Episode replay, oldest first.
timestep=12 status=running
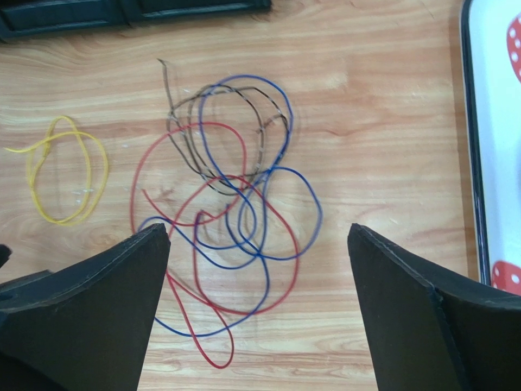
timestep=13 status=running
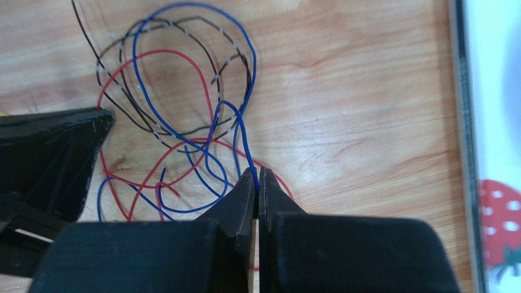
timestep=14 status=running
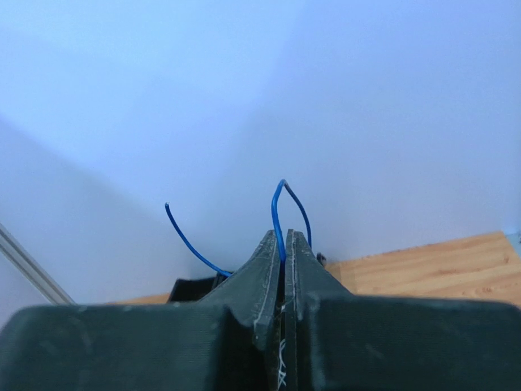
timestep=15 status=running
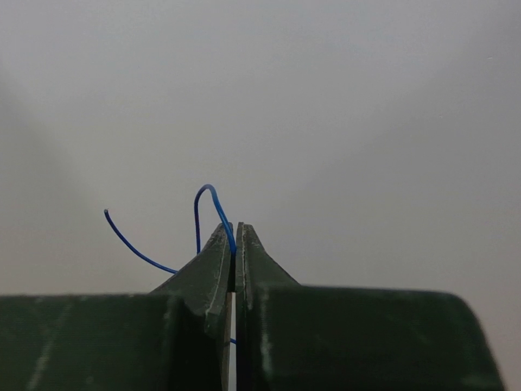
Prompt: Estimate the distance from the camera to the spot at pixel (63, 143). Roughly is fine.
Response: approximately 0.38m

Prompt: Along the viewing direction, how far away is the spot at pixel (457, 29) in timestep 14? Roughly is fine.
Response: approximately 0.56m

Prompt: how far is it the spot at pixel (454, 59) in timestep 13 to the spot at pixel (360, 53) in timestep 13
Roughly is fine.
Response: approximately 0.06m

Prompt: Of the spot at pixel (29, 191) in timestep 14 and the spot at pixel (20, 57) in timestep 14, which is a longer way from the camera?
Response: the spot at pixel (29, 191) in timestep 14

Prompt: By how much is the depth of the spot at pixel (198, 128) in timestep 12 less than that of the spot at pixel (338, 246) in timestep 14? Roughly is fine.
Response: 0.54m

